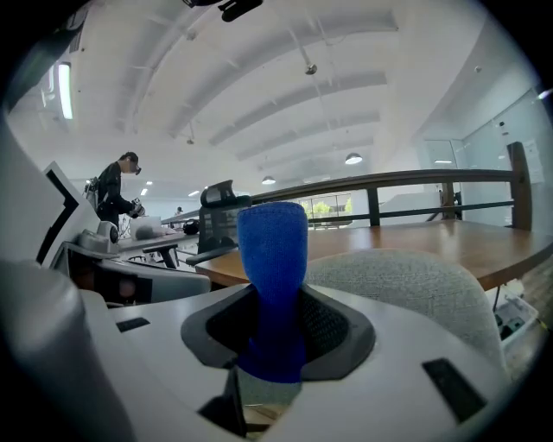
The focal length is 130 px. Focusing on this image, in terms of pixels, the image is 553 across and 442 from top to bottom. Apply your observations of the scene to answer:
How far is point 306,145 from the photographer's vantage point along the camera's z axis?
168.95 inches

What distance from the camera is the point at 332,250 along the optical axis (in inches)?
12.90

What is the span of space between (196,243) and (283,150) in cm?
457.8

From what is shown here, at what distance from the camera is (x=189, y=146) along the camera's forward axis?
10.731 feet

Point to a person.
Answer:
(117,194)

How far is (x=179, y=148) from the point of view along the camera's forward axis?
3.19 m

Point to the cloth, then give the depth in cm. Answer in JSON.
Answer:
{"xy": [274, 260], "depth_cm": 8.7}

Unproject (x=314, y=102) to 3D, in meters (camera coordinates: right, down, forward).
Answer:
(0.898, -2.955, 2.572)

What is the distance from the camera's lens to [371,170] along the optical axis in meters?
4.62

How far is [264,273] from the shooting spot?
8.6cm

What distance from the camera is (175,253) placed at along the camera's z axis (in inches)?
76.90

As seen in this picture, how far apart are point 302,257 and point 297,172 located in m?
6.39

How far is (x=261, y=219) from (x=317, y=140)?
4.96 metres

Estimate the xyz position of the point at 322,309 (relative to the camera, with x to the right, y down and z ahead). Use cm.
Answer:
(2.6, 5.2, 6.5)

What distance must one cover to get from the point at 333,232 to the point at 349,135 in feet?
15.27

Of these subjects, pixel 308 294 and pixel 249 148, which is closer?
pixel 308 294

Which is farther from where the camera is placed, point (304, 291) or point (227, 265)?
point (227, 265)

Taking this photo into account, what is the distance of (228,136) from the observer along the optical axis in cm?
352.0

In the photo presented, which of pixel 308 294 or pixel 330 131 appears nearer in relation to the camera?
pixel 308 294
